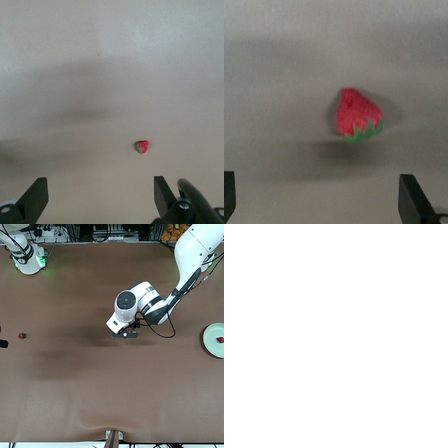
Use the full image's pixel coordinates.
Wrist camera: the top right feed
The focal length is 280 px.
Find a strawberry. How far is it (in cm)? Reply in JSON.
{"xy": [358, 116], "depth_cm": 17.9}
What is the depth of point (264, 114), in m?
0.202
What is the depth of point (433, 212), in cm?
11.5
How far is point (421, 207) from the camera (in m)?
0.116
